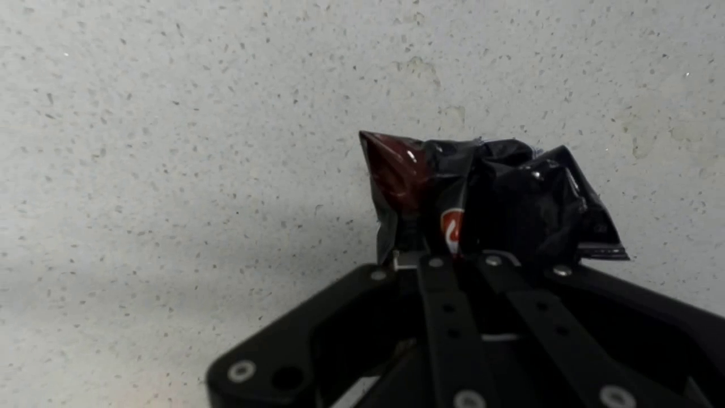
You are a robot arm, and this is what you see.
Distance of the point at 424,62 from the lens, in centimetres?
21.5 centimetres
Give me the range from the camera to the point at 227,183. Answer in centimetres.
22.1 centimetres
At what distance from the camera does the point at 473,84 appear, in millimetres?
222 millimetres
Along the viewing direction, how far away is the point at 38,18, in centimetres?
18.7 centimetres
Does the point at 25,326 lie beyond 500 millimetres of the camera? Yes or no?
No
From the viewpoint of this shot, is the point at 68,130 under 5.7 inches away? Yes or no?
No
